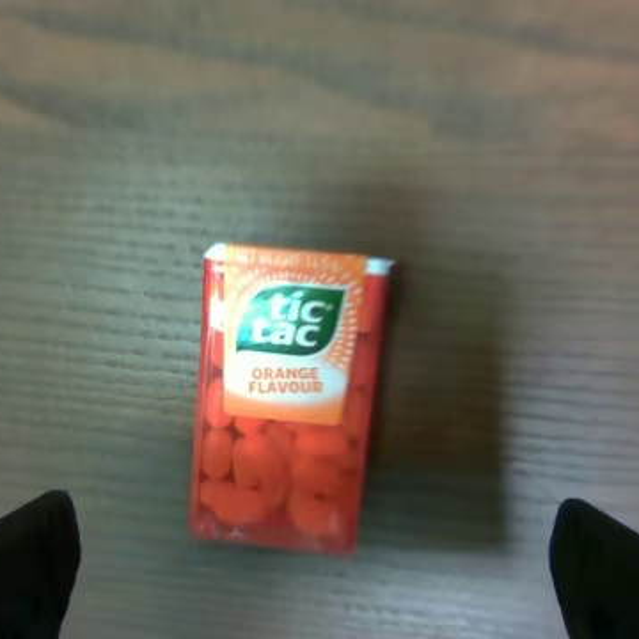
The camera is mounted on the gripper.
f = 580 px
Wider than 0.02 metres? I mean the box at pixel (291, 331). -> Yes
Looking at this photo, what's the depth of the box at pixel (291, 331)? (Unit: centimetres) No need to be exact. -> About 12 centimetres
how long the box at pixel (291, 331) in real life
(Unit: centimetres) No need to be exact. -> About 6 centimetres
